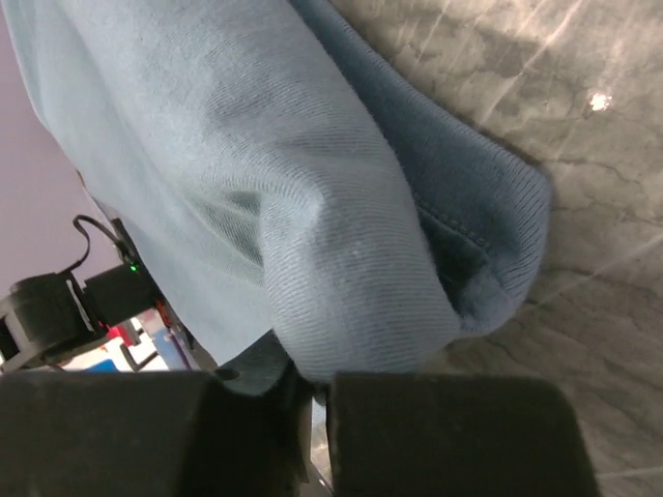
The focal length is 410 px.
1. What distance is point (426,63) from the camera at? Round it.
8 centimetres
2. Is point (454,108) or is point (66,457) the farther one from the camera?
point (454,108)
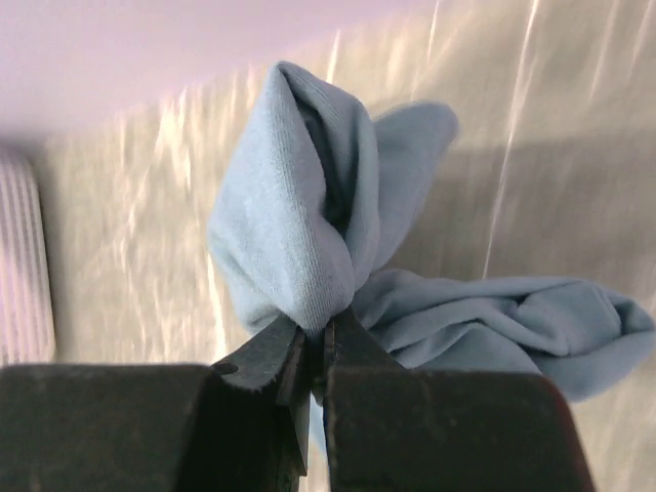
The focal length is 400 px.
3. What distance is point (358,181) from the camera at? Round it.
14 centimetres
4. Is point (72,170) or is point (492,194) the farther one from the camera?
point (72,170)
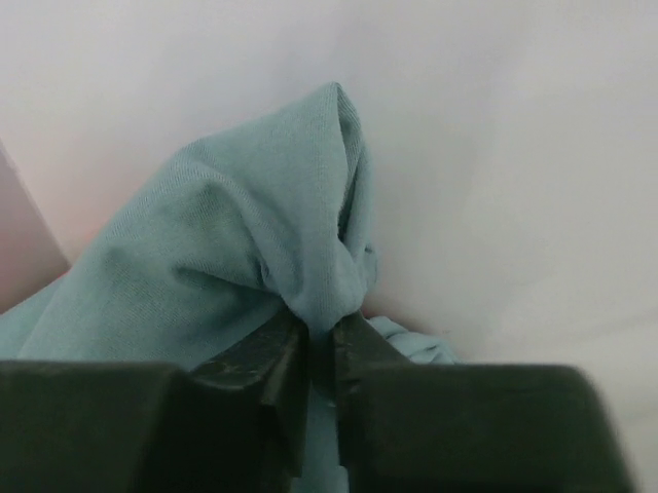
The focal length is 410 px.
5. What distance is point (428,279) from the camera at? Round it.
17 centimetres
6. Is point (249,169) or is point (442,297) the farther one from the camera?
point (442,297)
